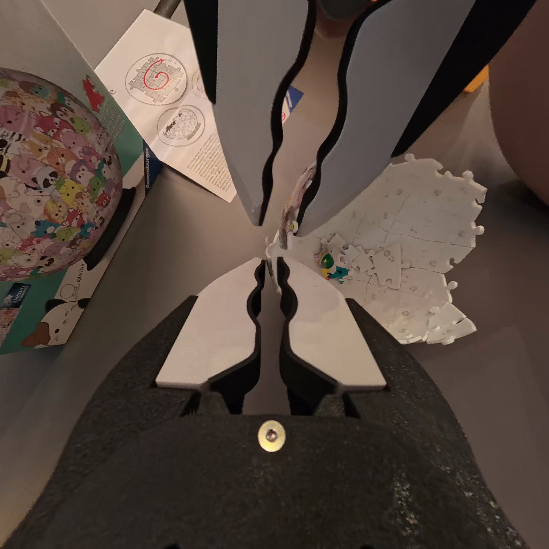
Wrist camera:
the spot at pixel 99,124 distance to camera: 15.8 cm.
the spot at pixel 237,298 → the spot at pixel 527,281 length: 29.0 cm.
farther object (the spot at pixel 527,281 | the spot at pixel 237,298): The spot at pixel 527,281.
distance camera to the spot at pixel 406,267: 17.9 cm.
depth margin the spot at pixel 108,181 over the spot at pixel 245,311: 9.4 cm.
the spot at pixel 70,121 camera range: 14.1 cm.
